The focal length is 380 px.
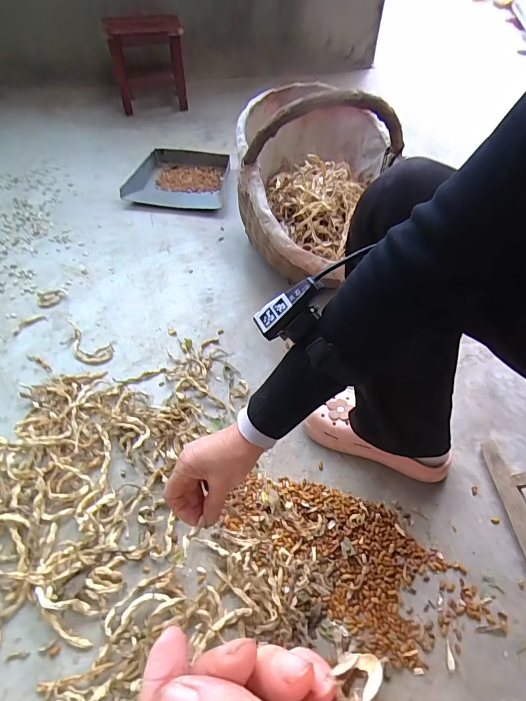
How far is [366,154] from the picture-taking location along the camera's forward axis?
96.1 cm

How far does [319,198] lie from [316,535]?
0.637 m

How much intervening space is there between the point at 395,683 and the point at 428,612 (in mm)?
99

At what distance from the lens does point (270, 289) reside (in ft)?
3.099

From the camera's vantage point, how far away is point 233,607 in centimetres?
55.0

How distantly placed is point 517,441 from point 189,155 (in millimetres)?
1215

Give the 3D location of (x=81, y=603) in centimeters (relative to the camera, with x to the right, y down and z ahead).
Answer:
(-25.4, 35.5, 53.6)

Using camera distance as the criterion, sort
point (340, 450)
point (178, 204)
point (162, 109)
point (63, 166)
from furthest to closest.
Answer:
point (162, 109)
point (63, 166)
point (178, 204)
point (340, 450)

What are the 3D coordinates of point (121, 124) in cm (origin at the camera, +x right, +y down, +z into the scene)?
(-55.9, -89.6, 151.6)

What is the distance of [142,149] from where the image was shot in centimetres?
133.7

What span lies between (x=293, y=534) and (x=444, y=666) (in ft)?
0.825

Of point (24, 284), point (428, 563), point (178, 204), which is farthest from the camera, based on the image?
point (178, 204)

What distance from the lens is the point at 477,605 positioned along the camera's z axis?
1.816ft

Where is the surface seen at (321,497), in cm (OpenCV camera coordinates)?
(9.7, 24.4, 63.5)

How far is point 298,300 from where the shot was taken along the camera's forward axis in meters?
0.350

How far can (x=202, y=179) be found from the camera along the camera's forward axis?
4.014 ft

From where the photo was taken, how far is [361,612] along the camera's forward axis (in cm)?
54.6

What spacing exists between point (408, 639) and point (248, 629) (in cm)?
22.0

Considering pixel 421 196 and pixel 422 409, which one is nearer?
pixel 421 196

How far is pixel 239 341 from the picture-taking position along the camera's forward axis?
0.847 m

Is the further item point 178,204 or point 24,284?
point 178,204

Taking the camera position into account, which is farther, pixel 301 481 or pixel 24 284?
pixel 24 284

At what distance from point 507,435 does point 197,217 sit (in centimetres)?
93.2
